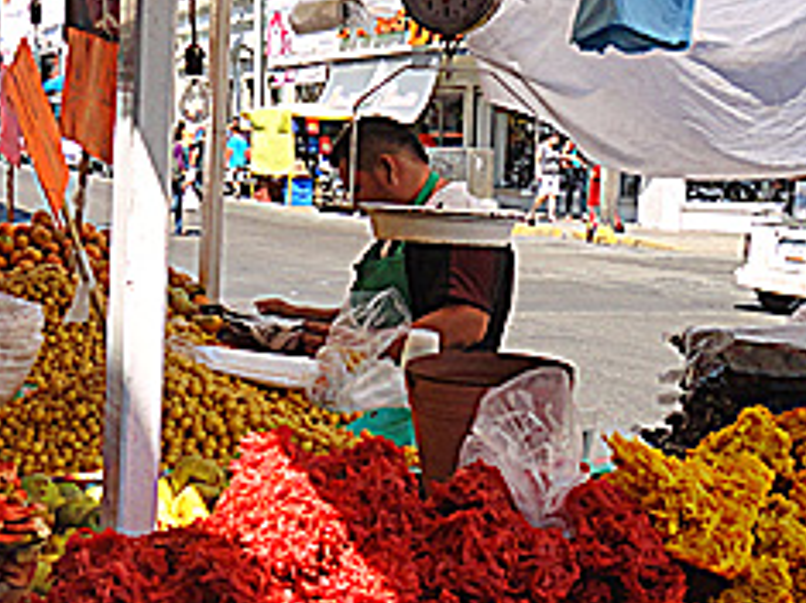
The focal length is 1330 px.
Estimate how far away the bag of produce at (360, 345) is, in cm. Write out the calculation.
Endpoints: (360, 298), (360, 413)
Actual size: about 30.0 cm
Size in the image = 413 - 298 = 115 px
Depth = focal length * actual size / size in the image = 1330 * 30.0 / 115 = 347.0 cm
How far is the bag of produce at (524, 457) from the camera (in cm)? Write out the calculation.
Endpoints: (542, 366), (542, 527)
Actual size: about 27.5 cm
Size in the image = 527 - 366 = 161 px
Depth = focal length * actual size / size in the image = 1330 * 27.5 / 161 = 227.2 cm
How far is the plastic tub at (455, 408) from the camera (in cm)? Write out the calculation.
Endpoints: (404, 378), (572, 378)
Actual size: about 32.7 cm
Size in the image = 572 - 404 = 168 px
Depth = focal length * actual size / size in the image = 1330 * 32.7 / 168 = 258.9 cm
